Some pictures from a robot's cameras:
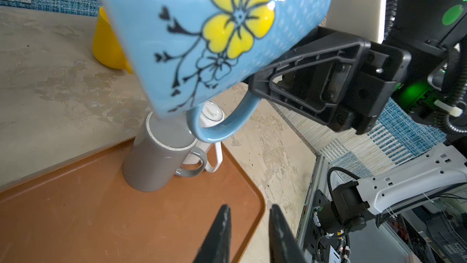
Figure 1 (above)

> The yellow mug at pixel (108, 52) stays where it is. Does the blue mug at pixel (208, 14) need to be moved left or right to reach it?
Left.
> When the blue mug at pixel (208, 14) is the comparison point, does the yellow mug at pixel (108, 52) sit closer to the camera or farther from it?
Farther.
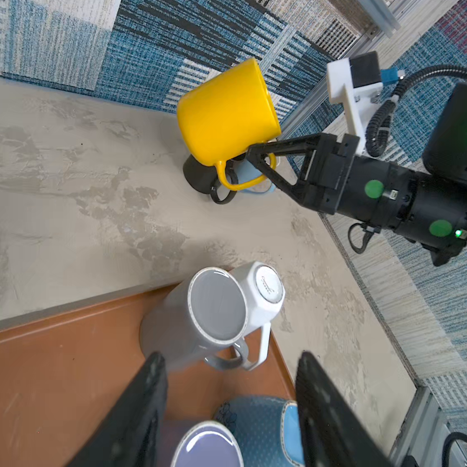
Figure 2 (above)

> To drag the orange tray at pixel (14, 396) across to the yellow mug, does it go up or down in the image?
Up.
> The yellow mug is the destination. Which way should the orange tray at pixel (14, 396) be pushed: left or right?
Right.
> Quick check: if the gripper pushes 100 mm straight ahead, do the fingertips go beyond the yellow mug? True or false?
False.
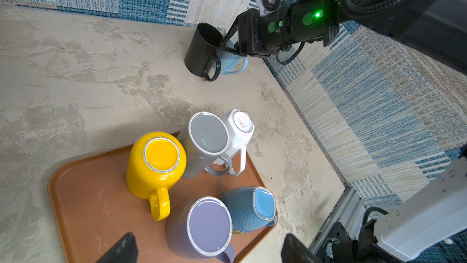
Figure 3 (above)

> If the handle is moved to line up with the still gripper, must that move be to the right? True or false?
True.
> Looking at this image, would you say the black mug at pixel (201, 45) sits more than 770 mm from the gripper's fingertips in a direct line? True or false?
False.
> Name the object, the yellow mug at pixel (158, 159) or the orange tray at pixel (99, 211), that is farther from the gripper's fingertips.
The orange tray.
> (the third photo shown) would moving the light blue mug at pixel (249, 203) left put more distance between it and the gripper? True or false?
False.
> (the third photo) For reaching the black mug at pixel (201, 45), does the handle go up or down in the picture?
Up.
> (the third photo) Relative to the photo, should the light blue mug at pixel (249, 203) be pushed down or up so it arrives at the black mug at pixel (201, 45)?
Up.
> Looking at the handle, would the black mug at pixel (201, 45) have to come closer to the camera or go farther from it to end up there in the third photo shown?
Closer.
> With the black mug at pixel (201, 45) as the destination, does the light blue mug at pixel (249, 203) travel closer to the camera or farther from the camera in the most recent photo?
Farther.
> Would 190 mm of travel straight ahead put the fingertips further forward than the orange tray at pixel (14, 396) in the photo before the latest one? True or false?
True.
